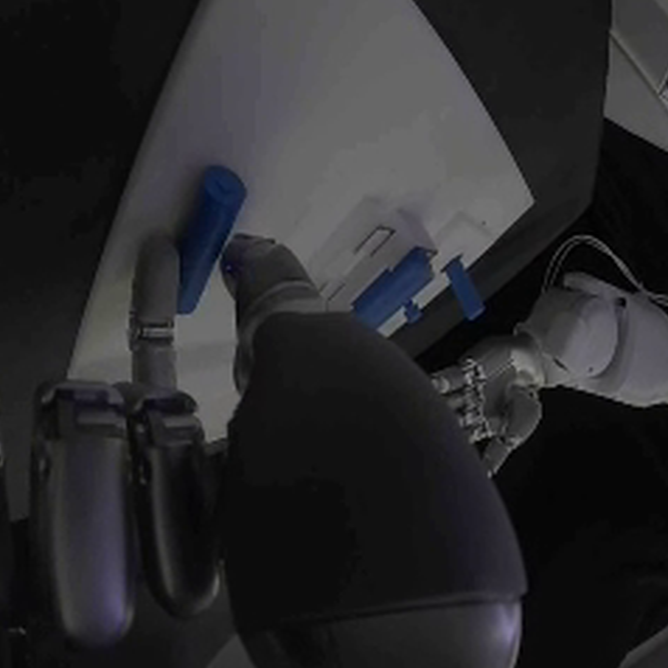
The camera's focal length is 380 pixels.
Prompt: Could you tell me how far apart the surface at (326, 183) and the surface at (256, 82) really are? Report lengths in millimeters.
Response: Approx. 58 millimetres.

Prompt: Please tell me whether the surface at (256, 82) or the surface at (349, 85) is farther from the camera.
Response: The surface at (349, 85).

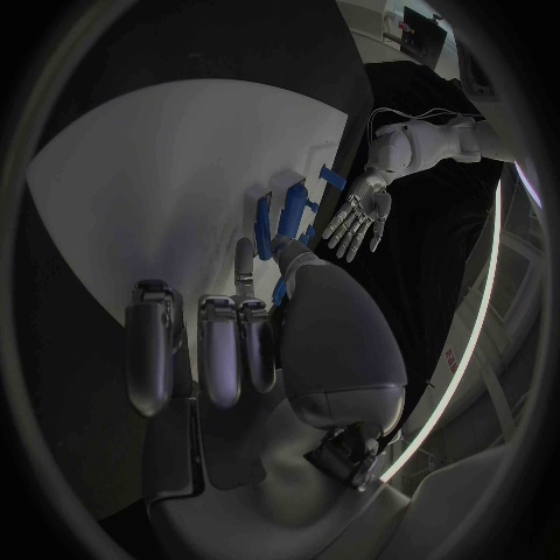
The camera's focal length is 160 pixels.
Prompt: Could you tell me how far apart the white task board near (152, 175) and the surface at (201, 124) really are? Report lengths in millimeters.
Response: Approx. 35 millimetres.

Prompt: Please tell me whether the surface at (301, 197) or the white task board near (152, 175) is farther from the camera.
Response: The surface at (301, 197).

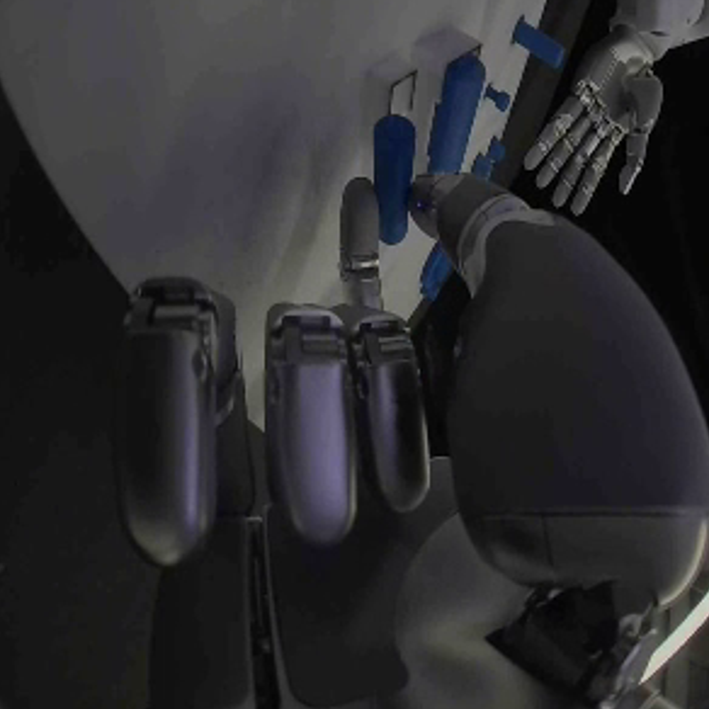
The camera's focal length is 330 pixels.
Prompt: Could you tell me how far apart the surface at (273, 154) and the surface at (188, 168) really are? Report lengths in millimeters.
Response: Approx. 37 millimetres.

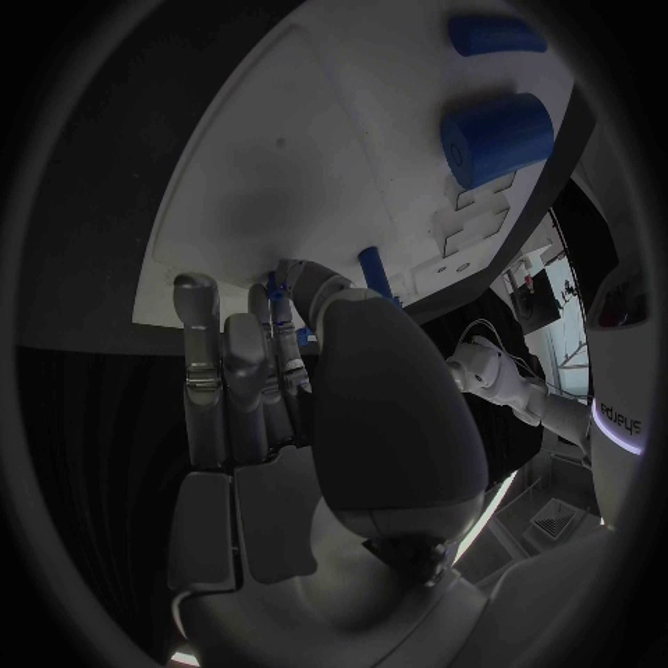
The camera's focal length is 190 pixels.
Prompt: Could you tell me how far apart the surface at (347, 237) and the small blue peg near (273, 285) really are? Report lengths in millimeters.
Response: Approx. 55 millimetres.

